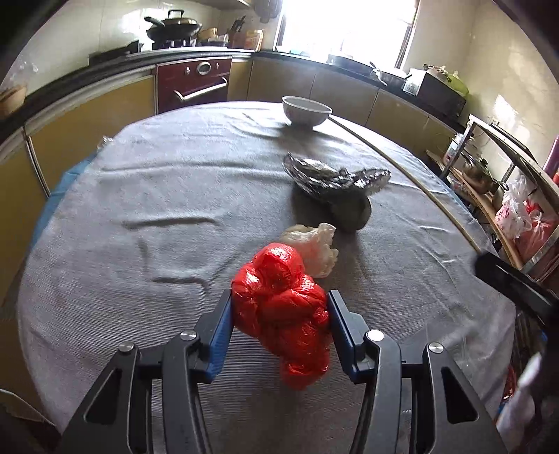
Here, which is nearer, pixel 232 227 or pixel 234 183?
pixel 232 227

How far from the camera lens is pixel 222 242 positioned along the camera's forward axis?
199mm

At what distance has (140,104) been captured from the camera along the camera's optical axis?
16.42 inches

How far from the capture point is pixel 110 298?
13.8 centimetres

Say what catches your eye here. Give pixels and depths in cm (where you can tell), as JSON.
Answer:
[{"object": "grey tablecloth", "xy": [157, 195], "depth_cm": 22.5}, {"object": "oven", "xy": [194, 81], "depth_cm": 60.8}, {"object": "shelf rack", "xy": [490, 211]}, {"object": "crumpled whitish bag", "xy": [314, 248], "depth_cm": 16.2}, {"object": "white bowl", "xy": [306, 111], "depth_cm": 39.2}, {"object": "crumpled red plastic bag", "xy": [283, 310], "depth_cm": 10.1}]

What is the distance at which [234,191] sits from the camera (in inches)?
9.92

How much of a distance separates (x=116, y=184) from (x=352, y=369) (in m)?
0.32

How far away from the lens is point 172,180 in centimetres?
24.7

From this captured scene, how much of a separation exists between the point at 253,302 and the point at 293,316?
21mm

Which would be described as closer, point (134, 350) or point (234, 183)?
point (134, 350)

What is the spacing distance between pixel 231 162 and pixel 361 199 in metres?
0.19

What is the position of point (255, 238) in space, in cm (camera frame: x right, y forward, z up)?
(-2.3, 21.0, 0.2)

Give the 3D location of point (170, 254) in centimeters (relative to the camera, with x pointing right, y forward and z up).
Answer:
(-10.0, 18.0, -1.3)

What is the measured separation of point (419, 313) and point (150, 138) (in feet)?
1.62

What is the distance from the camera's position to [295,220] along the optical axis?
0.24 metres

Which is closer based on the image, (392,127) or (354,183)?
(354,183)

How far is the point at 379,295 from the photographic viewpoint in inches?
7.55

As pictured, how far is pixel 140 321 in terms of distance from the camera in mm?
135
